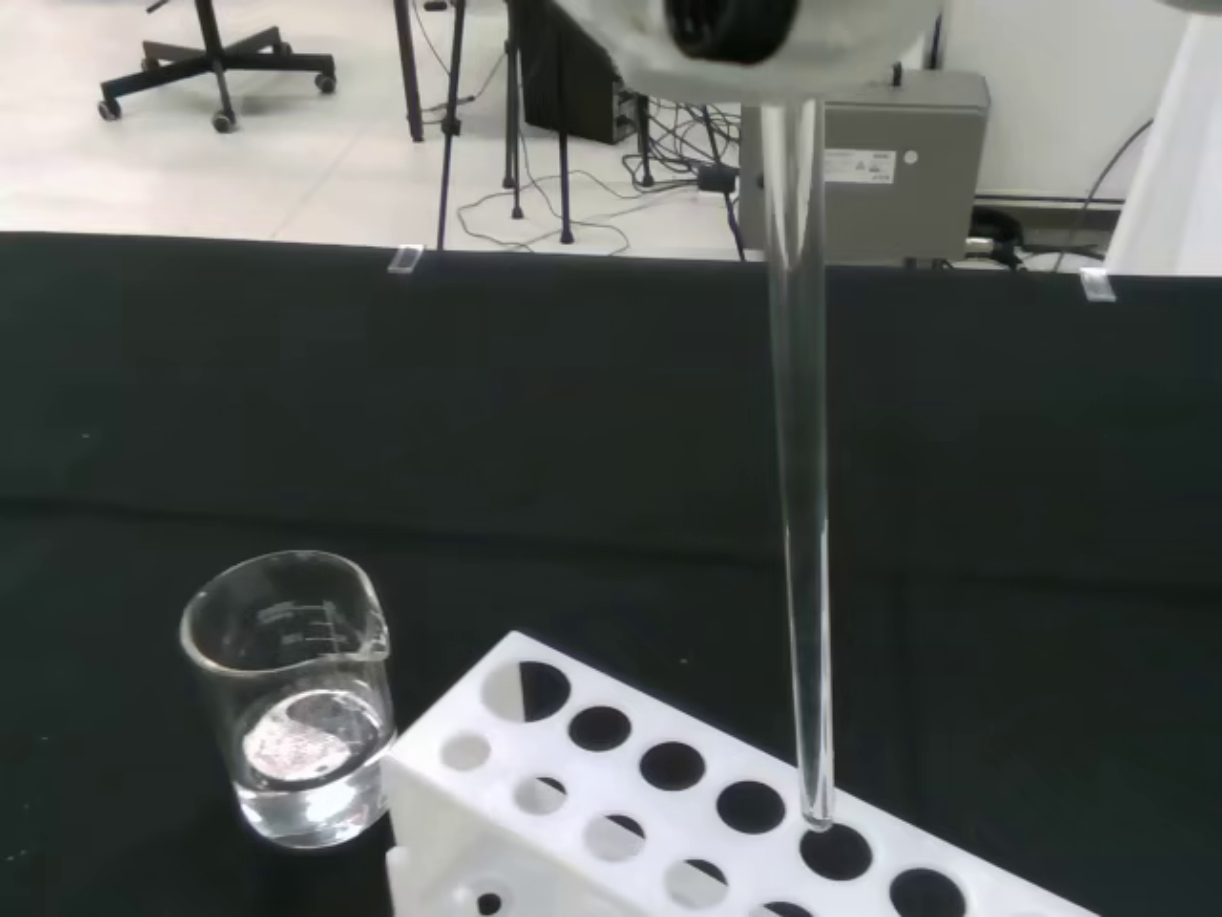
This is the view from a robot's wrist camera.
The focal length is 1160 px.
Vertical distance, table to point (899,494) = 0.0 centimeters.
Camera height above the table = 38.5 centimeters.
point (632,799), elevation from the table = 8.9 centimeters.
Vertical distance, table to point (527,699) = 7.2 centimeters.
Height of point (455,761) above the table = 8.5 centimeters.
